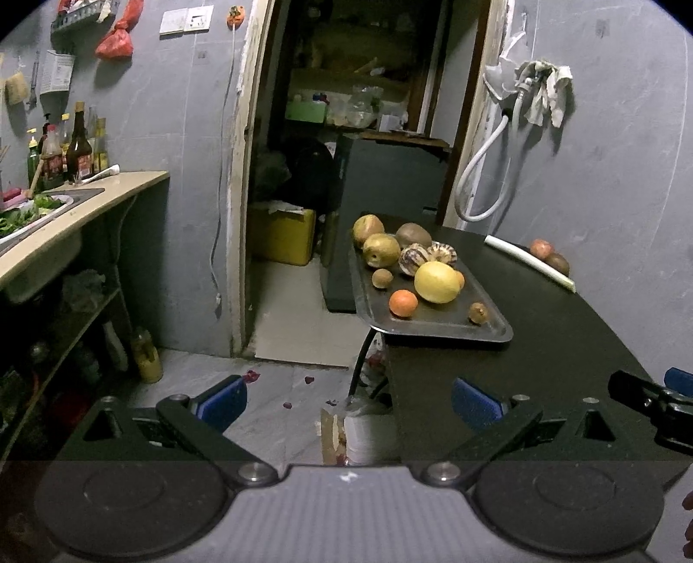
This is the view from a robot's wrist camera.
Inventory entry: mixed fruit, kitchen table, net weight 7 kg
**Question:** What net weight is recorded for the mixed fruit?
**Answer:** 7 kg

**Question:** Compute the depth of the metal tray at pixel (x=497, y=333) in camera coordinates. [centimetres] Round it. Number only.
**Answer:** 38

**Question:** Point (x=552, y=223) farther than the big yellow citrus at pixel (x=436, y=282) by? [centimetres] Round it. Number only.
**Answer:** 29

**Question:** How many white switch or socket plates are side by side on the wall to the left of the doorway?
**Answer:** There are two white plates on the wall.

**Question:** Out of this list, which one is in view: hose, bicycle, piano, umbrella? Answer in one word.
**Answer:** Hose

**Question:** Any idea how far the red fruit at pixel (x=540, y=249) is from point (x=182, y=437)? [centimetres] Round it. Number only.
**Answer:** 79

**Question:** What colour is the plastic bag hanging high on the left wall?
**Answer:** Bright red

